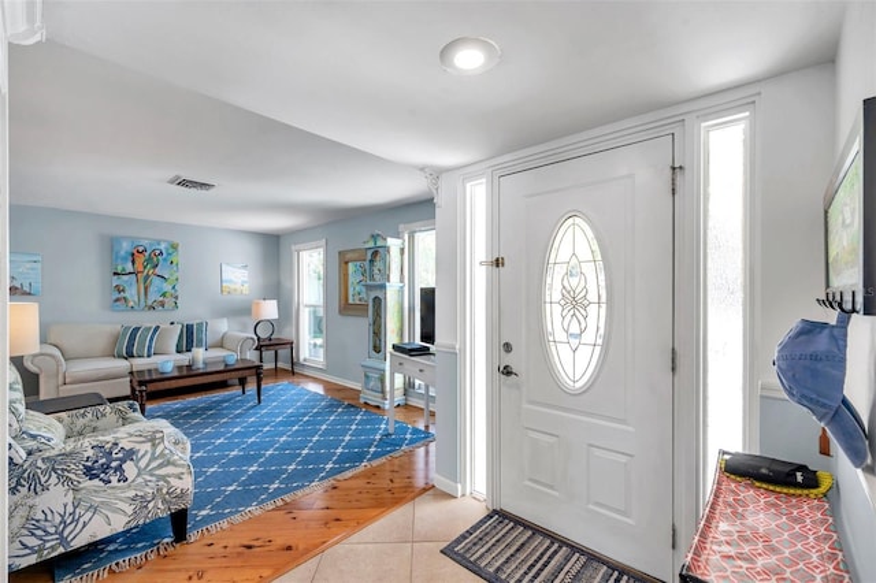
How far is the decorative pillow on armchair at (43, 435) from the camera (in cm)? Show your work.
Edge pixels: (14, 438), (65, 438)
Actual span: about 25.1 cm
Span in pixels = 65 - 14 = 51 px
Focal length: about 400 px
Distance from the camera = focal length * actual span / span in pixels = 400 * 25.1 / 51 = 196.9 cm
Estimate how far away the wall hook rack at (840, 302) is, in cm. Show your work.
Edge pixels: (816, 302), (857, 302)
Actual span: about 8.5 cm
Span in pixels = 857 - 816 = 41 px
Distance from the camera = focal length * actual span / span in pixels = 400 * 8.5 / 41 = 82.9 cm
